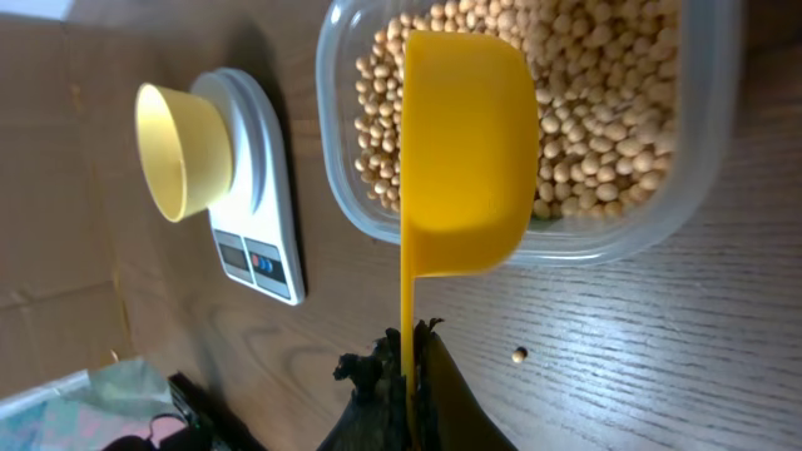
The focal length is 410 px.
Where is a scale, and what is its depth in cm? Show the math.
Position in the image: (252, 213)
Opposite edges: (230, 69), (263, 292)
Size in the image = sqrt((263 - 230)^2 + (292 - 69)^2) = 225 px
True size ≈ 21.8 cm
Distance = focal length * true size / size in the image = 410 * 21.8 / 225 = 39.7 cm
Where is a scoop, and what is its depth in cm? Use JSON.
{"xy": [469, 120], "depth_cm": 9.1}
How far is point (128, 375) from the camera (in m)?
1.057
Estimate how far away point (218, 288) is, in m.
0.549
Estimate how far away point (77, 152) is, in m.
0.946
